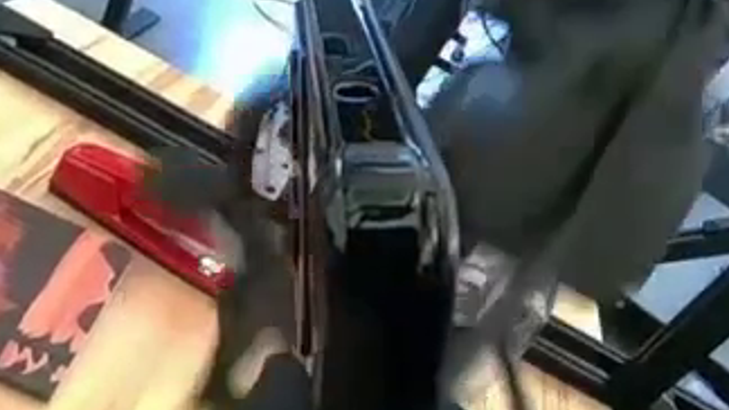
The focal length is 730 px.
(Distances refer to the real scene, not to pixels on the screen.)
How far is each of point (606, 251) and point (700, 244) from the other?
1.524ft

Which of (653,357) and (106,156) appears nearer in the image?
(106,156)

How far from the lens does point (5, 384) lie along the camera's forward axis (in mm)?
447

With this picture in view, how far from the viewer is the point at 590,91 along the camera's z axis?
22.7cm

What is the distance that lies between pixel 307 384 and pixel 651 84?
0.174 metres

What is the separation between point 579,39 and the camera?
233 mm

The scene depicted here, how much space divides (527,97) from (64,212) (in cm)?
49.1

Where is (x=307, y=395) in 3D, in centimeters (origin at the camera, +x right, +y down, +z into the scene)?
(-0.7, 2.3, 8.8)

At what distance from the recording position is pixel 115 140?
0.732m

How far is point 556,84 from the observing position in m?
0.228

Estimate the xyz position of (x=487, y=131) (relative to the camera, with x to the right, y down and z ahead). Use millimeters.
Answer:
(36, -21, 226)

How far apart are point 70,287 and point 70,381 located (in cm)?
8.3

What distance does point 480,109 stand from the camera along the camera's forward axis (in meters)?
0.229

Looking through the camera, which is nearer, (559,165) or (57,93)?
(559,165)

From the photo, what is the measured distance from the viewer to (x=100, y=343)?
20.31 inches

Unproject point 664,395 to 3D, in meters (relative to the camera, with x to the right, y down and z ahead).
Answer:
(0.311, 0.200, 0.785)

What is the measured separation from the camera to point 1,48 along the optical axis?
0.732m

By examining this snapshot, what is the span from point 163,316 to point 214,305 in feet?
0.175

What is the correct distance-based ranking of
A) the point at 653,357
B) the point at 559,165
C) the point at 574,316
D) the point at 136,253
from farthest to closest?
the point at 574,316 > the point at 653,357 > the point at 136,253 > the point at 559,165

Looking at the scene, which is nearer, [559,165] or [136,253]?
[559,165]

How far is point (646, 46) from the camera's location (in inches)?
9.02

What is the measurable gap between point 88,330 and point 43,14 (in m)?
0.505

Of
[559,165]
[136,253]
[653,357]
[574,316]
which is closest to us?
[559,165]
